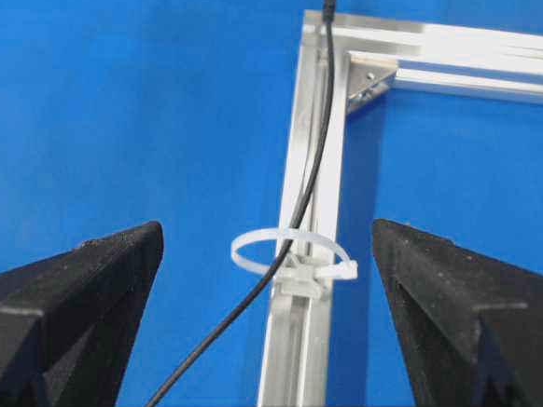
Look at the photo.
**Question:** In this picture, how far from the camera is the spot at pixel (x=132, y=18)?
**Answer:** I'd say 38.9 centimeters.

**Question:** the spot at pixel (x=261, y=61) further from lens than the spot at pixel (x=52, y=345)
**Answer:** yes

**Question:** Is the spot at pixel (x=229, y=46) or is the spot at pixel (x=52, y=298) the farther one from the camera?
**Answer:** The spot at pixel (x=229, y=46), by depth.

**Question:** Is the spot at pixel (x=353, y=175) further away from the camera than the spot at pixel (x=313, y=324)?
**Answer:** yes

